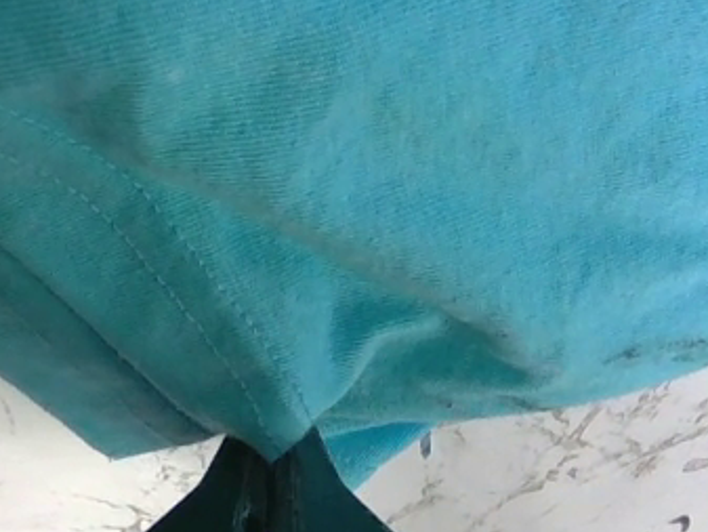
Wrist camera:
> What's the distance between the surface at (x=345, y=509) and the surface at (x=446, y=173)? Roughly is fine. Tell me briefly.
Around 46 mm, point to point.
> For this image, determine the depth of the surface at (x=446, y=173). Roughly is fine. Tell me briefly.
112 mm, roughly.
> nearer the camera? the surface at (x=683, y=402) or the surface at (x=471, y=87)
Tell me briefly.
The surface at (x=471, y=87) is nearer the lens.
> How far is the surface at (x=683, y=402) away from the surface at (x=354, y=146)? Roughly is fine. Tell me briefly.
approx 121 mm
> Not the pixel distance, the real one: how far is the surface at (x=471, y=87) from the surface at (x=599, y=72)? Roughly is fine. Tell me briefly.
~17 mm
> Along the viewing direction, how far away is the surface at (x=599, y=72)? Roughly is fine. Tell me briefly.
About 110 mm from the camera.
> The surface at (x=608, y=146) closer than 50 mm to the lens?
no
